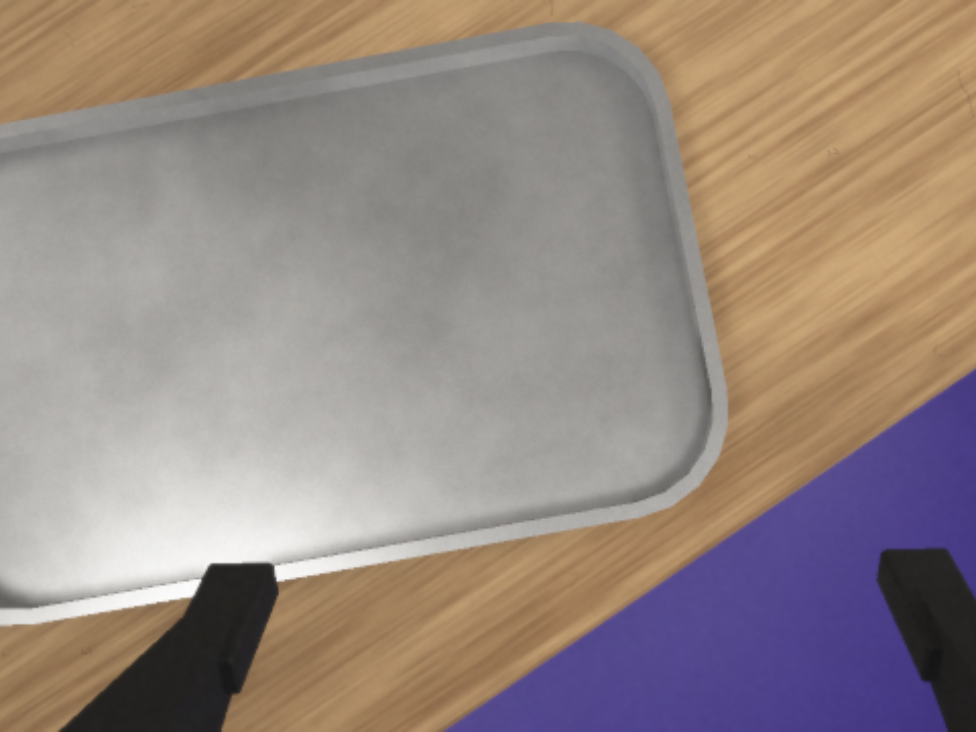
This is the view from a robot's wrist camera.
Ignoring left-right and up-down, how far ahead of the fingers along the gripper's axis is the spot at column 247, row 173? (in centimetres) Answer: 24.2 centimetres
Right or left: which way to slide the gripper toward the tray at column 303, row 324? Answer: left
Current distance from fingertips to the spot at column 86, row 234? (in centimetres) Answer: 29.5 centimetres
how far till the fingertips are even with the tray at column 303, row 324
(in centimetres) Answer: 21.0 centimetres
